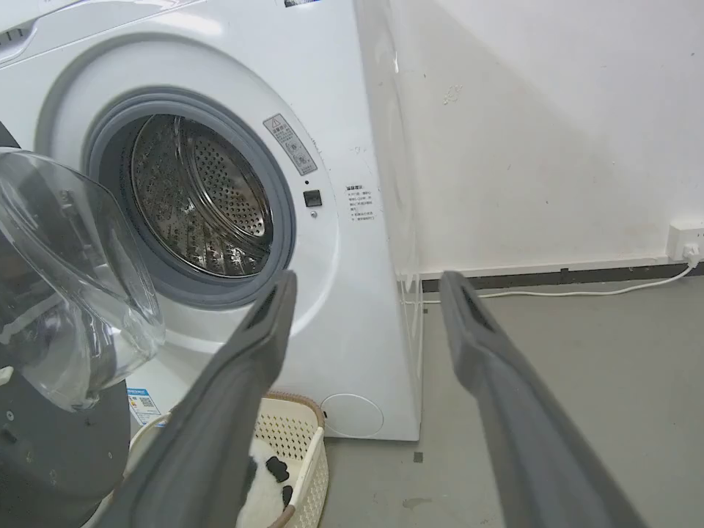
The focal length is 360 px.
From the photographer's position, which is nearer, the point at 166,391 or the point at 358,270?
the point at 358,270

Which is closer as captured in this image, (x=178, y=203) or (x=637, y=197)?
(x=178, y=203)

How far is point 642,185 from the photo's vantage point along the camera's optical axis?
85.5cm

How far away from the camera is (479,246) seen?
39.53 inches

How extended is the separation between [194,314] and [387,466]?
0.432 m

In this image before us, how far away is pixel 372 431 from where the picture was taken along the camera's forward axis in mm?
645

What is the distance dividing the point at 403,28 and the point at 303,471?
34.88 inches

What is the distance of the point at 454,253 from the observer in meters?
1.029

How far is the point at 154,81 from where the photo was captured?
45.9 centimetres

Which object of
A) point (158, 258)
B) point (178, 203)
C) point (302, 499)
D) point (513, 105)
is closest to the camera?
point (302, 499)

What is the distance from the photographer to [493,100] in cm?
83.2

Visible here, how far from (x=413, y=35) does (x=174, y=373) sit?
0.872 metres

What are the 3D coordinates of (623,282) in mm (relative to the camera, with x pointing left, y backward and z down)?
(-744, -964, 51)

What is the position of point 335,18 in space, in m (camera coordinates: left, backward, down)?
(0.017, -0.367, -0.254)

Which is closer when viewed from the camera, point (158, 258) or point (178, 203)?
point (158, 258)

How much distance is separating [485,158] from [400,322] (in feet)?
1.881

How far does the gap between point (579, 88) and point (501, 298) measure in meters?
0.553

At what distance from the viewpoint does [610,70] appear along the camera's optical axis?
2.493ft

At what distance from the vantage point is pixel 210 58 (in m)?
0.427

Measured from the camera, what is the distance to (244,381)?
0.254 feet

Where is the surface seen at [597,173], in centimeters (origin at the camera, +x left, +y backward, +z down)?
(-60.0, -86.2, -22.2)

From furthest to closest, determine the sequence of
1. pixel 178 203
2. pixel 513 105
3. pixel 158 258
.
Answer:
pixel 513 105
pixel 178 203
pixel 158 258

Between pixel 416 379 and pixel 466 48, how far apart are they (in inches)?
28.30
